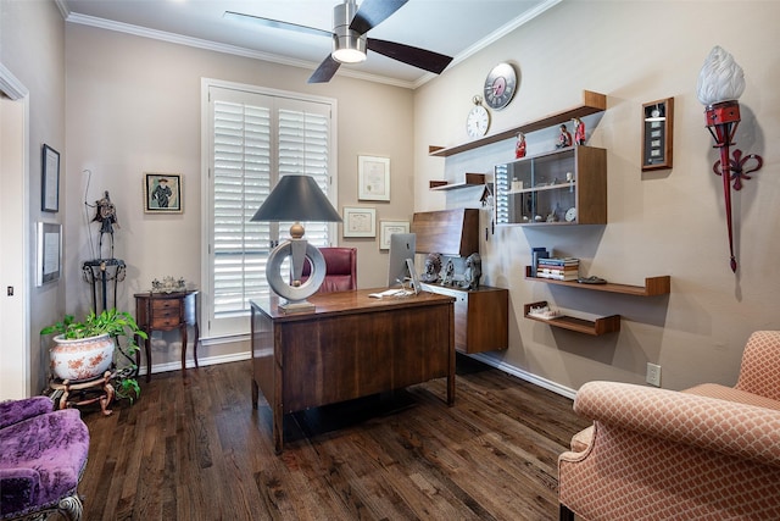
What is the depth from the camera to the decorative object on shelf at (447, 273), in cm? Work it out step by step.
Opposite edges: (448, 259), (448, 285)
True size across the view ≈ 26.9 cm
Apparent size = 285 − 259 = 26 px
Focal length ≈ 400 px
Depth = focal length × true size / apparent size = 400 × 26.9 / 26 = 413.8 cm
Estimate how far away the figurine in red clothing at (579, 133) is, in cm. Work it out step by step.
Opposite edges: (580, 118), (580, 145)
True size across the view ≈ 19.4 cm
Apparent size = 145 − 118 = 27 px
Depth = focal length × true size / apparent size = 400 × 19.4 / 27 = 287.4 cm
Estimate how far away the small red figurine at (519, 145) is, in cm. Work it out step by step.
Opposite edges: (520, 133), (520, 158)
True size across the view ≈ 21.1 cm
Apparent size = 158 − 133 = 25 px
Depth = focal length × true size / apparent size = 400 × 21.1 / 25 = 337.6 cm
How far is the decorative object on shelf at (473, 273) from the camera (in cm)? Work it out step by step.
Opposite edges: (473, 253), (473, 289)
True size across the view ≈ 34.0 cm
Apparent size = 289 − 253 = 36 px
Depth = focal length × true size / apparent size = 400 × 34.0 / 36 = 377.8 cm
